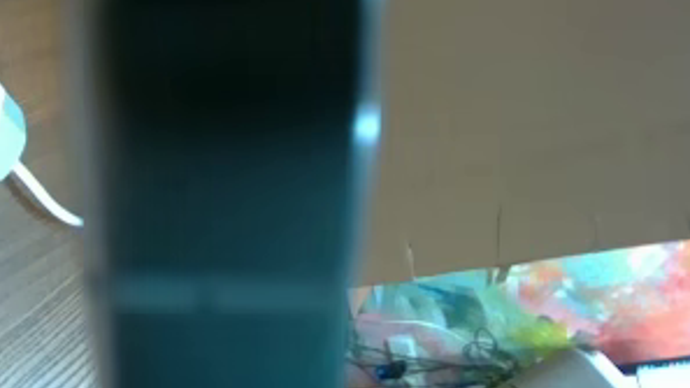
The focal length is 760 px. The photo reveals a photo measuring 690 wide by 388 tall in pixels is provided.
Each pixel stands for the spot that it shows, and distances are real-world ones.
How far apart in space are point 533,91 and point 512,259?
215 mm

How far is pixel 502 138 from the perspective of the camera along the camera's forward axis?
36.12 inches

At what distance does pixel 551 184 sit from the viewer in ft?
3.036

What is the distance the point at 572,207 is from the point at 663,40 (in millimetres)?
212

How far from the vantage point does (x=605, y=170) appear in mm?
904

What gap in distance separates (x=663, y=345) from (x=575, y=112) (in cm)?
180.7

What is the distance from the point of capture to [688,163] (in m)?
0.880

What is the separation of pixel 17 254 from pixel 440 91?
554 millimetres

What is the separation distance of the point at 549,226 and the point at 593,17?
0.252m

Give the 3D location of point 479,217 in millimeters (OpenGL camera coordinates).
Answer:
(161, -27, -965)

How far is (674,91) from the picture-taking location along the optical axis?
854mm

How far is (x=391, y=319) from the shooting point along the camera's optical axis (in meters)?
2.650

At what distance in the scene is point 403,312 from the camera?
2633 millimetres

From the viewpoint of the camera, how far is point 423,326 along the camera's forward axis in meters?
2.631

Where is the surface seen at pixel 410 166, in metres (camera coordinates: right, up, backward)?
(0.077, 0.036, -0.960)

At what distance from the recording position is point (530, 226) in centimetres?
95.3

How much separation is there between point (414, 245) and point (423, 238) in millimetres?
16

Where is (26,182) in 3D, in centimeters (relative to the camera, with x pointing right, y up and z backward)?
(-22.9, 0.8, -51.7)
